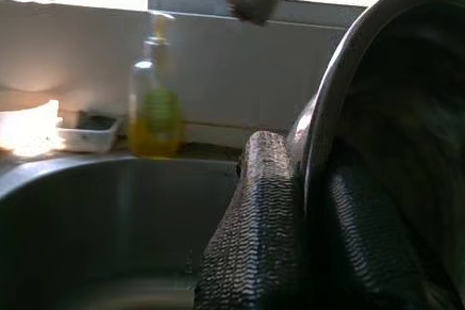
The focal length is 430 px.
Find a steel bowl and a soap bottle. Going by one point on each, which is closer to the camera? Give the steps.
Steel bowl: pixel (433, 86), depth ≈ 16.7 cm
Soap bottle: pixel (154, 132), depth ≈ 56.2 cm
Compare the depths: 16.7 < 56.2
Closer to the camera: steel bowl
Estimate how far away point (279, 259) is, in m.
0.059
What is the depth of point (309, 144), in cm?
8.4
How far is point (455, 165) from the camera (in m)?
0.177
